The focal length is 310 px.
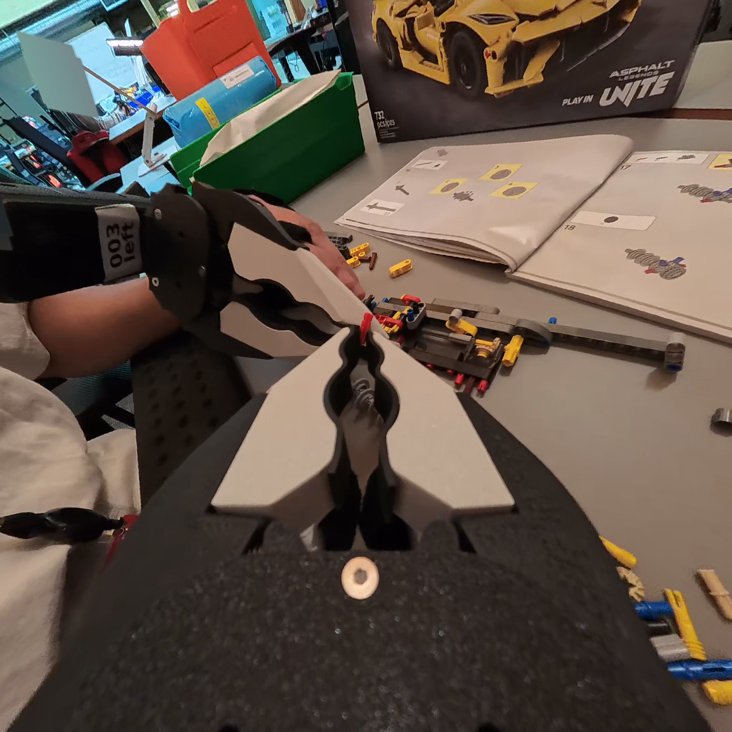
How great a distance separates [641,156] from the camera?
28.5 centimetres

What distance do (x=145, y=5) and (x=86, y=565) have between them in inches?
270.58

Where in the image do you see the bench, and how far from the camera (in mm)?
(594, 416), 176 mm

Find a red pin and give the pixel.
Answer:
(365, 326)

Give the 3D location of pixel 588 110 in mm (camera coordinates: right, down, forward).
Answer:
(254, -291, 350)

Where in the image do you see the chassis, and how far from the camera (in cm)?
(455, 336), 22.8 cm

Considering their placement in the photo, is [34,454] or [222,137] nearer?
[34,454]

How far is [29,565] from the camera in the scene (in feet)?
0.566

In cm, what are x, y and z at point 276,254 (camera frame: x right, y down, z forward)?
(-4.6, -5.8, 15.9)

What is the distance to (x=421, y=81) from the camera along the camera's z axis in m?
0.424

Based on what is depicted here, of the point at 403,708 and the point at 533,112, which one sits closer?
the point at 403,708

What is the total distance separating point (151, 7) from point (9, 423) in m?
6.905

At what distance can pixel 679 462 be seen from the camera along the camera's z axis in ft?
0.496

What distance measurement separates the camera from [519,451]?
0.076 m

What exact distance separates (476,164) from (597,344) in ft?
0.979

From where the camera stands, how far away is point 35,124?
2.965 meters

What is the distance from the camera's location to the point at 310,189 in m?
0.516

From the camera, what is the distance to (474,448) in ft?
0.253

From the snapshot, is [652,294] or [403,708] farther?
[652,294]

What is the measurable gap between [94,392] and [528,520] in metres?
0.508
